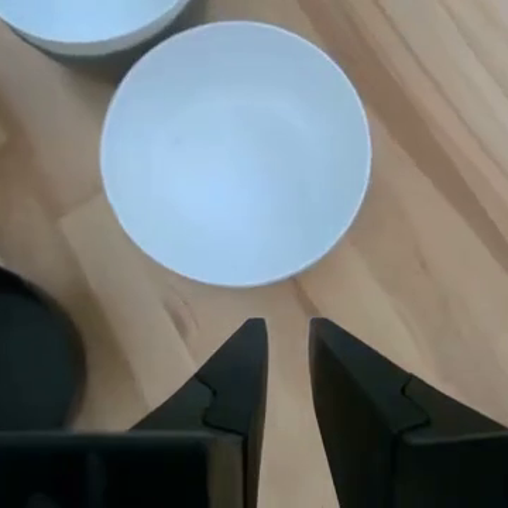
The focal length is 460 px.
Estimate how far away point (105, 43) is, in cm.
28.9
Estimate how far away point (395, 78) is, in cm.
34.3
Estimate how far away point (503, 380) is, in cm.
30.9
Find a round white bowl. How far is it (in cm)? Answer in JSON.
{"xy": [236, 154], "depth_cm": 33.0}
